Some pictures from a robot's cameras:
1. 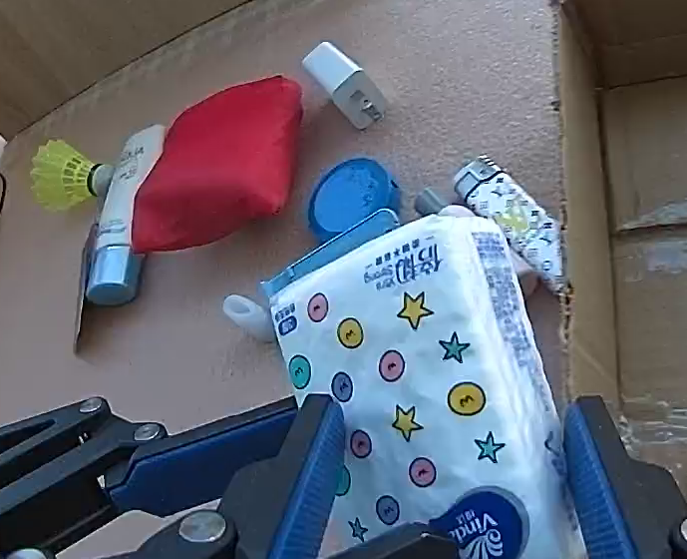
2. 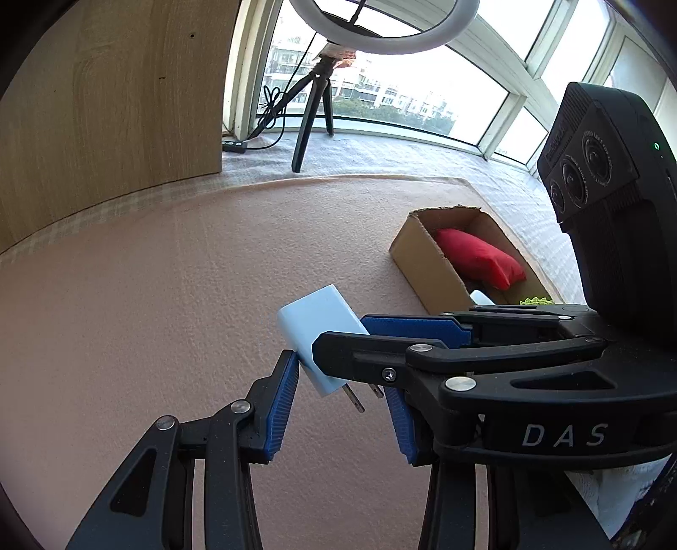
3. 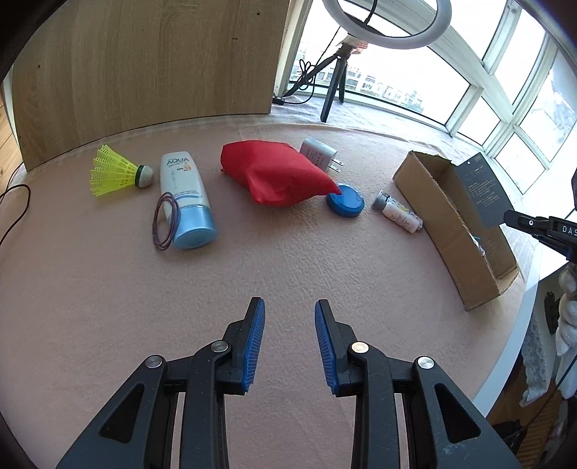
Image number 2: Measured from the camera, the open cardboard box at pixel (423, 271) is 10.3 in away.
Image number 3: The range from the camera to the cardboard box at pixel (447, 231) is 10.0 in.
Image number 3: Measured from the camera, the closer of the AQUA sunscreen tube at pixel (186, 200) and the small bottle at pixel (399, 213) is the AQUA sunscreen tube.
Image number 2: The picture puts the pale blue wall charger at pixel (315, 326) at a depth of 4.4 in.
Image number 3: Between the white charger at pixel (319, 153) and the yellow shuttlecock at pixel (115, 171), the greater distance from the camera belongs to the white charger.
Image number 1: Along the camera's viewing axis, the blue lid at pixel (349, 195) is 12.3 in out.
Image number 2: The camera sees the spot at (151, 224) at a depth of 9.3 in.
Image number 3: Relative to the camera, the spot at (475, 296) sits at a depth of 8.6 in.
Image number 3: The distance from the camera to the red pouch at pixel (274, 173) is 8.0 in.
